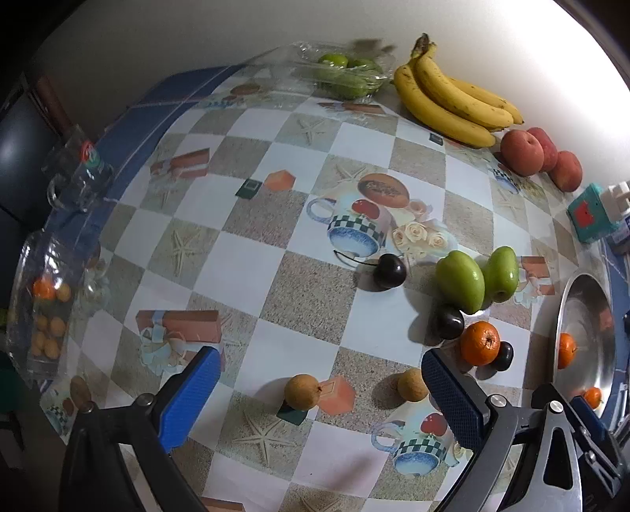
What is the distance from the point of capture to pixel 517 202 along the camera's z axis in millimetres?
225

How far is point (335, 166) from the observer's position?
231 millimetres

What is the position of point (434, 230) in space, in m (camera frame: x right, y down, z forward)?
(0.110, -0.045, 0.210)

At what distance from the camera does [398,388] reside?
0.523ft

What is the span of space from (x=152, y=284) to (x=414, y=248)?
0.247 meters

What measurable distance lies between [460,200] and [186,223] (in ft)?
0.943

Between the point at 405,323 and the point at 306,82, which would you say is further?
the point at 306,82

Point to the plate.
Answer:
[567, 292]

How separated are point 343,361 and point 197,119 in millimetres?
355

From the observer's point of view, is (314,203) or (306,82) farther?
(306,82)

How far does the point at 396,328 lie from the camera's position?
7.18 inches

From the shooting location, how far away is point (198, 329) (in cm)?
18.0

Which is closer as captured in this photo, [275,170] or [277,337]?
[277,337]

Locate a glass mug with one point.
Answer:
(75, 177)

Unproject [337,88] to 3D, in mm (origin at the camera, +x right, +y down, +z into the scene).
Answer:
(25, -266, 264)

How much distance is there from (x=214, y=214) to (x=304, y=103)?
0.204m

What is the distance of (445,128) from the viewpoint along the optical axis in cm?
24.4

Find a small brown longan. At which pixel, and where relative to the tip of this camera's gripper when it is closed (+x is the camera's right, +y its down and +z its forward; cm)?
[302, 391], offset (-1.1, 4.0, 1.5)

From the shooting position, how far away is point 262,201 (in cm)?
21.8

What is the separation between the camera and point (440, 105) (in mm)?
234
